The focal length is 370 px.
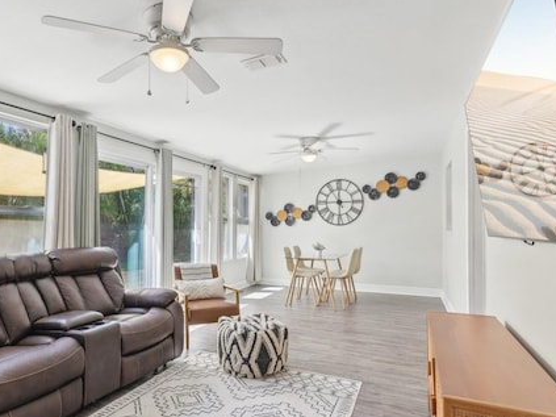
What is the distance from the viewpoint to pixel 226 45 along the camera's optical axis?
2.03 metres

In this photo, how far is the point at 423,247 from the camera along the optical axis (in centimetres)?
708

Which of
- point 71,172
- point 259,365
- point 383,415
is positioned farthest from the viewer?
point 71,172

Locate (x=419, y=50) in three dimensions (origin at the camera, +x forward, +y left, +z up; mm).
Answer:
(2773, -947, 1070)

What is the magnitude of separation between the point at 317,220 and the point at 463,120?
3949 millimetres

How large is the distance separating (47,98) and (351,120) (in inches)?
127

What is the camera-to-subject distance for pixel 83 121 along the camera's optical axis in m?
3.85

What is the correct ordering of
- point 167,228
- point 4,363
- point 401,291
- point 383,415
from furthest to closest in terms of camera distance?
point 401,291
point 167,228
point 383,415
point 4,363

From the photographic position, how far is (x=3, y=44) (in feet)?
7.61

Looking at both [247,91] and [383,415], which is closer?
[383,415]

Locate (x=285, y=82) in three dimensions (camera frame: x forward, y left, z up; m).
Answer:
(3.22, -0.04, 1.05)

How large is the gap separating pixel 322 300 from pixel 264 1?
16.7 feet

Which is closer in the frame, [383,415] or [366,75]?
[383,415]

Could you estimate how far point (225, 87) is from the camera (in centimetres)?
326

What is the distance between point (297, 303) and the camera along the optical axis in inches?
239

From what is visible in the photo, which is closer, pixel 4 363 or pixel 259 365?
pixel 4 363

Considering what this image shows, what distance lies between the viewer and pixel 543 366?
5.60 feet

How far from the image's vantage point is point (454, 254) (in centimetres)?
516

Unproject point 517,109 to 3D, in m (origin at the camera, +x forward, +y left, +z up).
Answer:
(1.60, -0.91, 0.37)

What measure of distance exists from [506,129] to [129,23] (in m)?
2.07

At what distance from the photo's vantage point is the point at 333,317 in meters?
5.13

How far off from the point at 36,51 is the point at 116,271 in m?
2.06

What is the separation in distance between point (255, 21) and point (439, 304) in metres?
5.48
